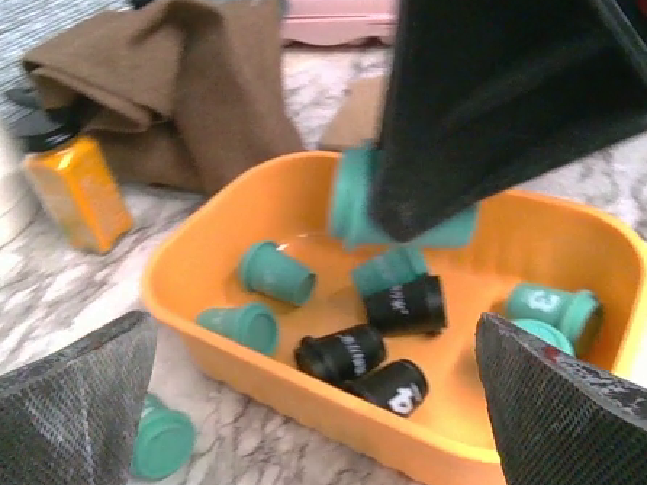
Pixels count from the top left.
(1) Estimate the distance between the camera and point 319,53. Answer in millimeters. Number only.
Solution: 679
(2) Estimate the distance between the camera and point 390,90. Answer in millimeters. Number only.
Solution: 142
(3) Estimate the distance between the camera and point 641,153. Answer in millimeters. Number only.
Solution: 434
(4) Estimate the distance between the camera and point 347,76. Answer in millimeters. Number only.
Solution: 621
(5) Estimate the distance between the camera and point 567,154. Answer in millimeters. Number only.
Solution: 136
(6) Estimate the distance between the camera and point 544,445. Answer in millimeters. Number only.
Solution: 105
(7) i need the depth for point 425,484
Answer in millimeters. Number only.
Solution: 261
